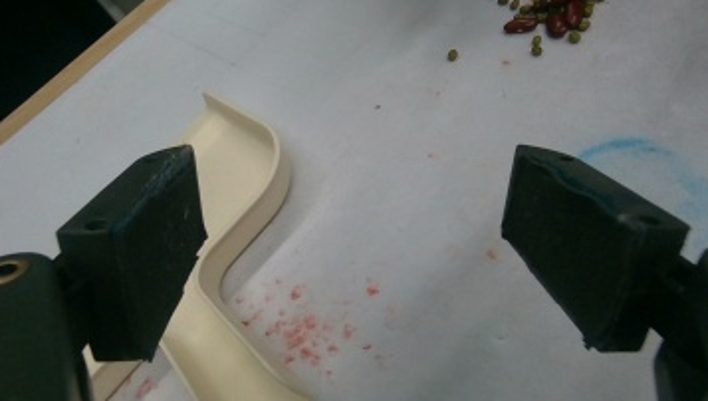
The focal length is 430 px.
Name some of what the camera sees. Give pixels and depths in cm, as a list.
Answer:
- dustpan (238,251): 19.2 cm

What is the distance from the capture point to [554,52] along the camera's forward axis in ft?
0.660

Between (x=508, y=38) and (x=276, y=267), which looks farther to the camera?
(x=508, y=38)

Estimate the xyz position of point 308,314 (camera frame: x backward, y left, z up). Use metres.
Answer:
(-0.169, 0.018, -0.045)

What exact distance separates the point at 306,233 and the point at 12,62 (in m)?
1.792

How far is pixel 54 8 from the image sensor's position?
1.399 m

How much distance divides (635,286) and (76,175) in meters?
0.309

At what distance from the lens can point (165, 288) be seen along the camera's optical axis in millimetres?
86

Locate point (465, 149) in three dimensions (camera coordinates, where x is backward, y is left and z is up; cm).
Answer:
(-18.8, -4.7, 2.2)

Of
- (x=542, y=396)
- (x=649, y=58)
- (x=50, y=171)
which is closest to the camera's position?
(x=542, y=396)

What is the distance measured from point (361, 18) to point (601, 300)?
23.0 cm

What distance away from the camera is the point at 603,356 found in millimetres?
131

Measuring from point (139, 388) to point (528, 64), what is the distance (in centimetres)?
22.2

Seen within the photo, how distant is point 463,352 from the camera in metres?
0.144

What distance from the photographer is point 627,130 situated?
169 mm

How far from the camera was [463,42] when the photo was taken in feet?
0.737

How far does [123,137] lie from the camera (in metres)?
0.281

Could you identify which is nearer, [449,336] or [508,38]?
[449,336]
